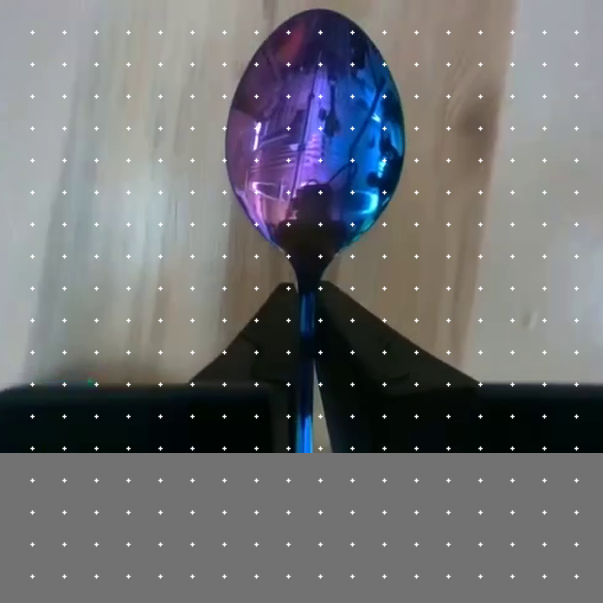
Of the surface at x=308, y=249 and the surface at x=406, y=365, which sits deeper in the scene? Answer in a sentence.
That's the surface at x=308, y=249.

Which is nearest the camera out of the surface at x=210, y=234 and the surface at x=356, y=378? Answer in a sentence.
It's the surface at x=356, y=378.

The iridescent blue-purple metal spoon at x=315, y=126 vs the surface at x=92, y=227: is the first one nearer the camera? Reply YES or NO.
YES

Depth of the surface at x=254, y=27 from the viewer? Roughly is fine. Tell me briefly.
Approximately 125 millimetres.

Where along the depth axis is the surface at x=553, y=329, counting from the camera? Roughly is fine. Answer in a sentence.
Its depth is about 135 millimetres.

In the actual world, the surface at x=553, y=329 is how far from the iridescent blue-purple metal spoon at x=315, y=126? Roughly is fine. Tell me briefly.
Straight line: 103 millimetres.

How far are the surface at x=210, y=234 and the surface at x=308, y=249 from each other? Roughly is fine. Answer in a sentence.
My estimate is 37 millimetres.

